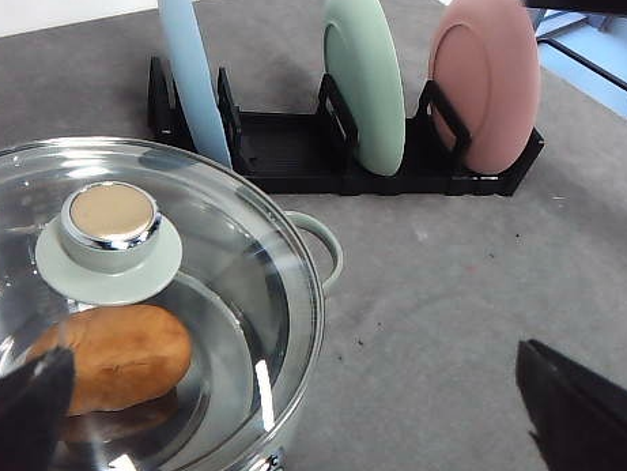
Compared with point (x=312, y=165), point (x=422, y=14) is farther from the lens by 0.363 meters.
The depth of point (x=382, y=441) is 0.467 meters.
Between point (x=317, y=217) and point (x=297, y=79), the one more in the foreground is point (x=317, y=217).
